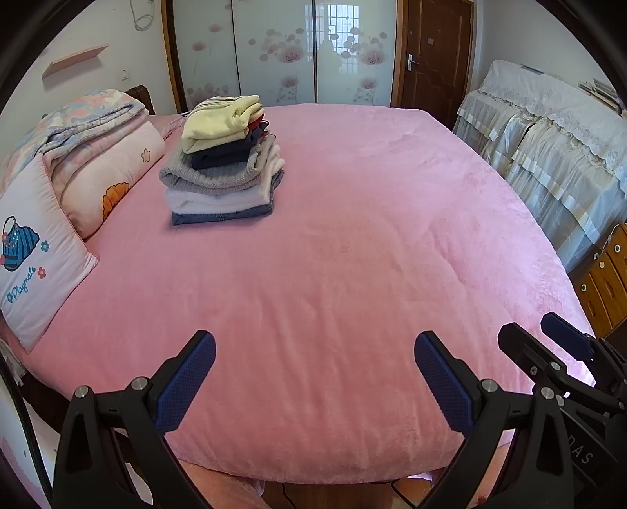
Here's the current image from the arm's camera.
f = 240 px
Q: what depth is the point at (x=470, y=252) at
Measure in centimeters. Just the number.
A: 45.4
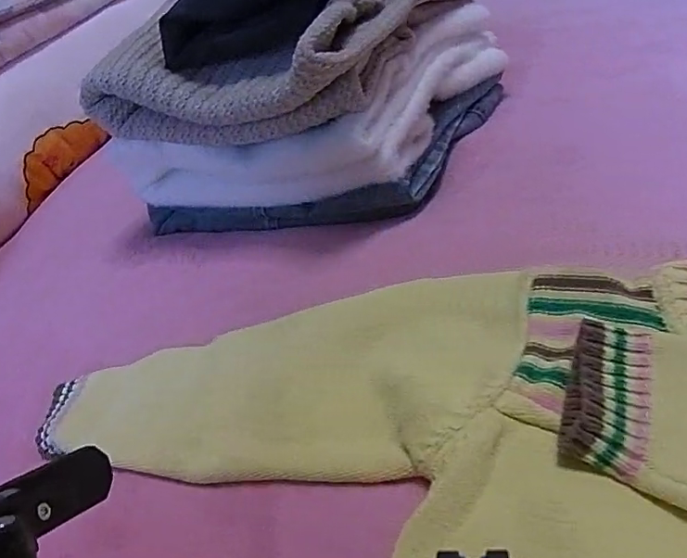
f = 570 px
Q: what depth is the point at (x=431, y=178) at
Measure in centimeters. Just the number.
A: 42.2
